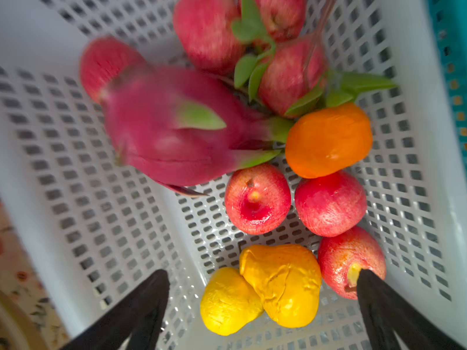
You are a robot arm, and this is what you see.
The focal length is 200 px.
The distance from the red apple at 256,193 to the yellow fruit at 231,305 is 0.105 m.
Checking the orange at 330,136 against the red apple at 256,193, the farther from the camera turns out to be the red apple.
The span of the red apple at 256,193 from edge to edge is 0.057 m.
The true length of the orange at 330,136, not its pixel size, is 0.058 m.
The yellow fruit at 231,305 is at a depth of 0.184 m.
